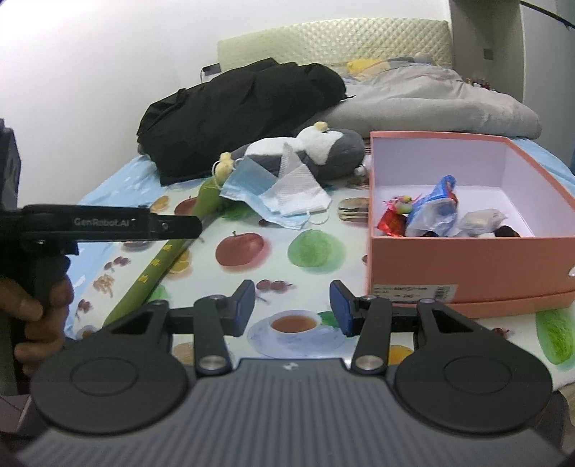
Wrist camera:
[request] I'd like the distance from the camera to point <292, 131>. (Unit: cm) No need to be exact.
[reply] 68
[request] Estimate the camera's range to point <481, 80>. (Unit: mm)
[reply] 1474
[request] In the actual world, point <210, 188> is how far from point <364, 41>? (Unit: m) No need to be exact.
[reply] 1.75
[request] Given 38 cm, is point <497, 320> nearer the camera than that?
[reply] Yes.
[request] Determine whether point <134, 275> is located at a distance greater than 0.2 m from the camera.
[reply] Yes.
